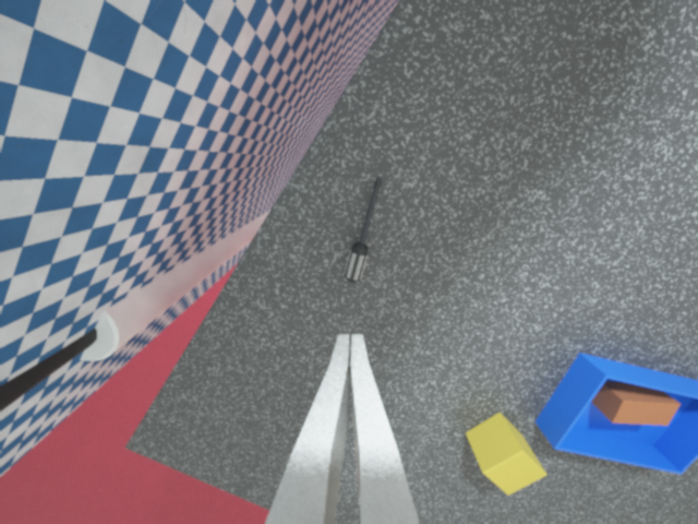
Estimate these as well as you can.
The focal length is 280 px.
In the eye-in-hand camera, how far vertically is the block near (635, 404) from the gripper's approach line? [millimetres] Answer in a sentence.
To line the gripper up with the block near (635, 404) in its own frame, it must move 193 mm down.
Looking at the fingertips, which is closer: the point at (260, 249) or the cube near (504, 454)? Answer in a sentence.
Considering the point at (260, 249) and the cube near (504, 454), the one nearest the gripper tips turns out to be the point at (260, 249).
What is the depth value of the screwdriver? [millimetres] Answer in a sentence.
Measured from the camera, the screwdriver is 288 mm away.
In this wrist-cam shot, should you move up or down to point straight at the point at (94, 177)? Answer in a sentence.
For pointing at the point at (94, 177), the required shift in the wrist image is up.
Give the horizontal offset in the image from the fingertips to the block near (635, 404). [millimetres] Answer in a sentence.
The left-right offset of the block near (635, 404) with respect to the end effector is 335 mm to the right.
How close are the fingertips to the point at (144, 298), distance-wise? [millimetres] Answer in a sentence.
The separation between the fingertips and the point at (144, 298) measures 364 mm.
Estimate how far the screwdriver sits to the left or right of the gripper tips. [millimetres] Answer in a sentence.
To be in line with the screwdriver, the fingertips should slide 6 mm to the right.
